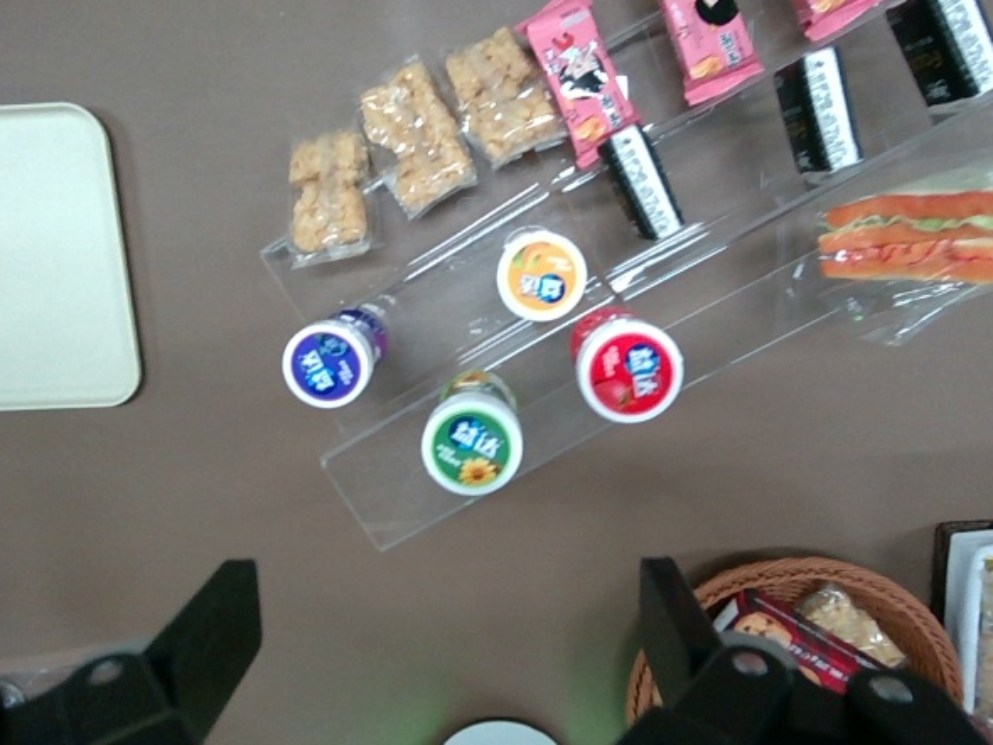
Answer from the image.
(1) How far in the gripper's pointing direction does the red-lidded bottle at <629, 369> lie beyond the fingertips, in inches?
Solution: Approximately 7.6 in
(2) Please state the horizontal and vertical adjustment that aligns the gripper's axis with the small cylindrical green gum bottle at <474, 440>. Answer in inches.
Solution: Left: 0.1 in; down: 1.0 in
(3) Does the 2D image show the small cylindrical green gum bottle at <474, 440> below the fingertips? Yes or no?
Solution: No
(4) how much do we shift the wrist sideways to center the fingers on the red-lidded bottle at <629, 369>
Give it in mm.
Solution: Right: 79 mm
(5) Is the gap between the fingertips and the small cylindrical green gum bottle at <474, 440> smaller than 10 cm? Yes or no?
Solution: No
